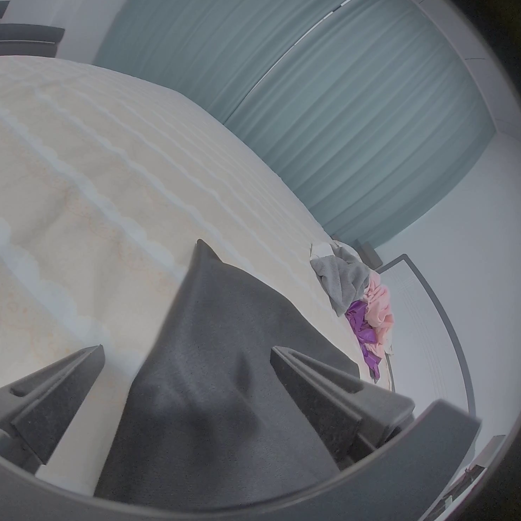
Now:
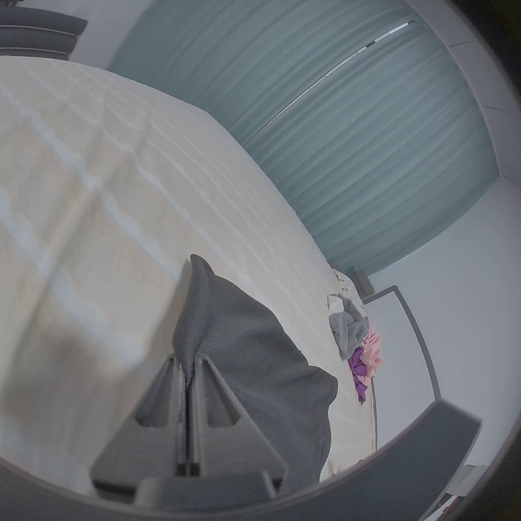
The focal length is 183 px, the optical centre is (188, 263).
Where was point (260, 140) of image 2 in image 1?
[241, 114]
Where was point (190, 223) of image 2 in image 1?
[65, 112]
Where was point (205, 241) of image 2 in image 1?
[76, 120]
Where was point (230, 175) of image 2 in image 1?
[167, 113]
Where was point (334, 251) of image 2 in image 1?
[334, 224]
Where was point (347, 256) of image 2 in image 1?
[349, 229]
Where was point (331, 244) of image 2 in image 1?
[330, 216]
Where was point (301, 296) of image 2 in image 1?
[249, 211]
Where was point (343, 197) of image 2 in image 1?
[335, 164]
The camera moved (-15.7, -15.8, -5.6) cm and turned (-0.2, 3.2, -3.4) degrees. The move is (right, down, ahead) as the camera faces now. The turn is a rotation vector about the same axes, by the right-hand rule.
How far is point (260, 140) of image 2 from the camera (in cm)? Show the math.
Match in image 1: (241, 114)
Lens distortion: too large to triangulate
Depth by eye ≈ 119.7 cm
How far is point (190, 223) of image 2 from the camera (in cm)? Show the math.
Match in image 1: (65, 112)
Lens distortion: too large to triangulate
Depth by eye ≈ 21.1 cm
